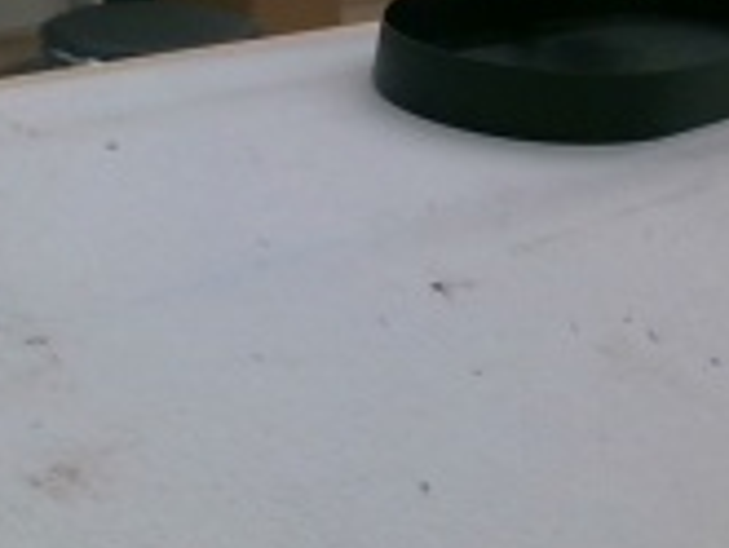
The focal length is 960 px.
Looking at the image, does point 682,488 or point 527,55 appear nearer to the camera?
point 682,488

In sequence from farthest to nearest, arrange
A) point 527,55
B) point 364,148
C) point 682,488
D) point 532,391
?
point 527,55 → point 364,148 → point 532,391 → point 682,488

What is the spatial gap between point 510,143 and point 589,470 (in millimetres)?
209

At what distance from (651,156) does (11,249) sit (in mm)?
252

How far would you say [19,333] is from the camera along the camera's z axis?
0.238 m

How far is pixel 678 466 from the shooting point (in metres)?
0.216

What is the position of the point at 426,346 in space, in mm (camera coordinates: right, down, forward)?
(15, 19, 252)

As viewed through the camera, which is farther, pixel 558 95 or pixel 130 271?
pixel 558 95

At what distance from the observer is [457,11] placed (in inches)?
20.22

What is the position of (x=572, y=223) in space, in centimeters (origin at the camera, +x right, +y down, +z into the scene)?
(6.8, -1.7, 33.2)

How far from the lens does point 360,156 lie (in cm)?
37.5

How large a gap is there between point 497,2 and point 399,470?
0.383 m

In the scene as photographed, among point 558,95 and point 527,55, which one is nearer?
point 558,95

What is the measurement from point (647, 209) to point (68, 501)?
0.235 metres

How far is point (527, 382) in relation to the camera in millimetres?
241

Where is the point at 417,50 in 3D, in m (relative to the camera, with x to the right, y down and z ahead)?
(0.021, -0.095, 0.411)

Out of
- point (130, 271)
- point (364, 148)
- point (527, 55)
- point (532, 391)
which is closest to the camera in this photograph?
point (532, 391)

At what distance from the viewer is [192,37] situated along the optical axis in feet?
3.764

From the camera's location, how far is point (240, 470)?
19.8 cm

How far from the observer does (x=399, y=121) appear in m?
0.411

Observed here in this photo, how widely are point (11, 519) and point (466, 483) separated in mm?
91

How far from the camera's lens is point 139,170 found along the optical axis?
0.348m

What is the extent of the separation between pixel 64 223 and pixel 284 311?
0.291 feet
